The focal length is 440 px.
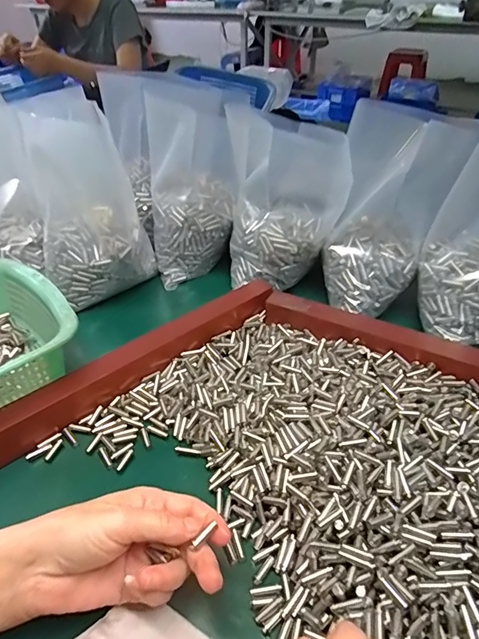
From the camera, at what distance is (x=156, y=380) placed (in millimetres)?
427

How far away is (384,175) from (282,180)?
0.119 m

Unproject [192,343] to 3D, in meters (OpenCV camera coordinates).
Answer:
(-0.051, 0.026, 0.471)

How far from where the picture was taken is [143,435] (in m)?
0.386

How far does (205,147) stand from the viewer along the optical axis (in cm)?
56.7

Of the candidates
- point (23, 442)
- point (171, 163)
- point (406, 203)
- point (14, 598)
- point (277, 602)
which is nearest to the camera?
point (14, 598)

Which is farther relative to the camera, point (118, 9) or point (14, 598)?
point (118, 9)

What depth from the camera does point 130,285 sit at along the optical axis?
22.06 inches

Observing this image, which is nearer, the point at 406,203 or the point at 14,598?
the point at 14,598

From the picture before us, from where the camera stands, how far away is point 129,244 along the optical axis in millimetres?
519

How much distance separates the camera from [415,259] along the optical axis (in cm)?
47.5

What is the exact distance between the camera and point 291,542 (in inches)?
11.89

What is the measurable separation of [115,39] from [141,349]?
1.261m

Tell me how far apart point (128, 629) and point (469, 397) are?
0.332 m

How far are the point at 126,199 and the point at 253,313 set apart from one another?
0.687ft

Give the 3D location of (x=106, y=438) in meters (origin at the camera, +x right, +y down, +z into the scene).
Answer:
(-0.117, 0.105, 0.383)

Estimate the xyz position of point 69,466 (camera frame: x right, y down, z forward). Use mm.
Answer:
(-144, 125, 369)

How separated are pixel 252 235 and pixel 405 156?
18.7 centimetres

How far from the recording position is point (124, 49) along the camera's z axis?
127.9 cm

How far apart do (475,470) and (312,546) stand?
5.80 inches

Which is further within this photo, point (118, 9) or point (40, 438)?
point (118, 9)

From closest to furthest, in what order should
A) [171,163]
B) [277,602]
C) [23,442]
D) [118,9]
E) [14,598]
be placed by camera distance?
[14,598], [277,602], [23,442], [171,163], [118,9]

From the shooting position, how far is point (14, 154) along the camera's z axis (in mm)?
546
